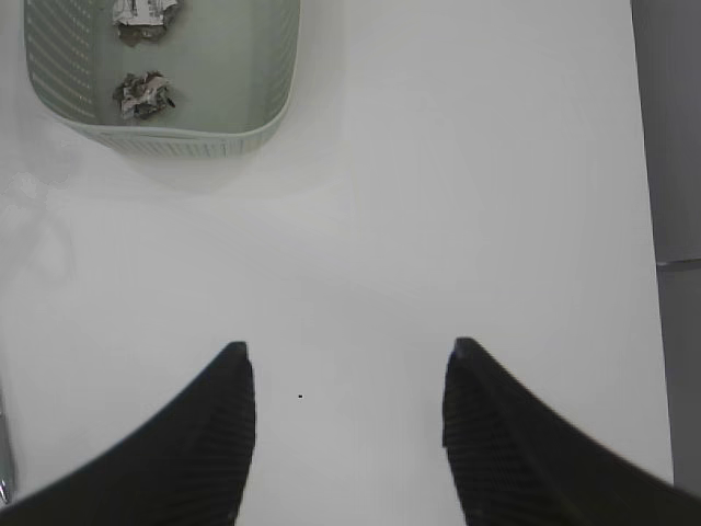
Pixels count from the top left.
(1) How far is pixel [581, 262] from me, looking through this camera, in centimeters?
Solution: I'd estimate 44.4 cm.
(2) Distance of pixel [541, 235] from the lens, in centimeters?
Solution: Estimated at 44.1 cm.
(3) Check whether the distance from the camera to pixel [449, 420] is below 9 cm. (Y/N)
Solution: N
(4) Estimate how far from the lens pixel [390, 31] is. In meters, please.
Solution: Pixel [390, 31] sits about 0.439 m away.
